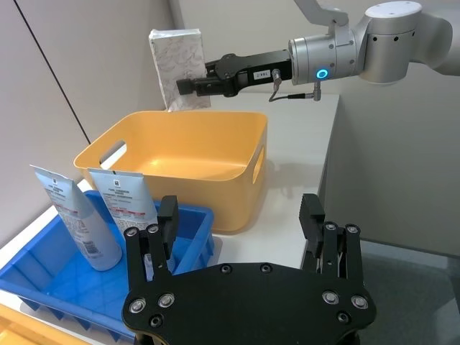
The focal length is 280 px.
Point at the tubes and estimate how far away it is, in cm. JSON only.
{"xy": [72, 208], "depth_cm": 33.8}
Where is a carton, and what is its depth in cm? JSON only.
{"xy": [178, 57], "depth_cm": 34.9}
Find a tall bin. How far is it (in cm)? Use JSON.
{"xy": [180, 154], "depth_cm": 59.5}
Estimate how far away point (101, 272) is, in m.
0.427
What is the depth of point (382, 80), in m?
0.350
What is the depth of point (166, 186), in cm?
40.3
